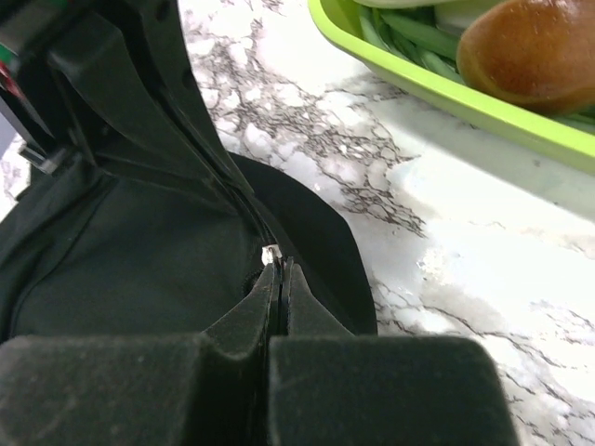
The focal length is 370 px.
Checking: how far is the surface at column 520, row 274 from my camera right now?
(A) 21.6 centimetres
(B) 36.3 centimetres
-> A
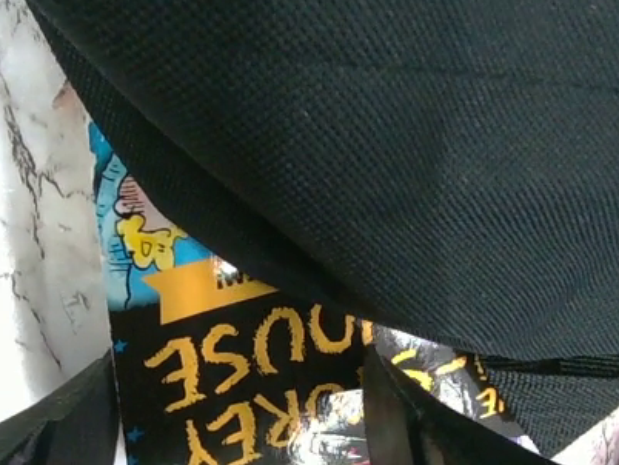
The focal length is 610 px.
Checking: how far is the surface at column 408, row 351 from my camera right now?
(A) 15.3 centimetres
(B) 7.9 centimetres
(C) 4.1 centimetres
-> A
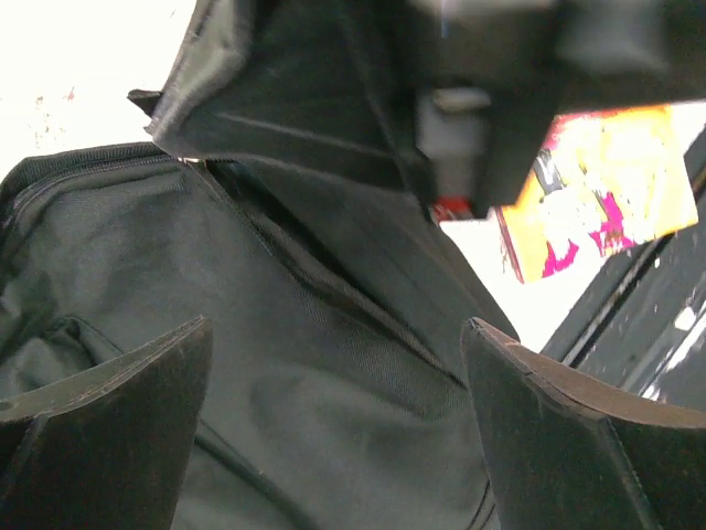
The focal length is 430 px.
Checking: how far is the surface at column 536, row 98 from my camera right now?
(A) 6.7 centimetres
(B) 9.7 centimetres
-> A
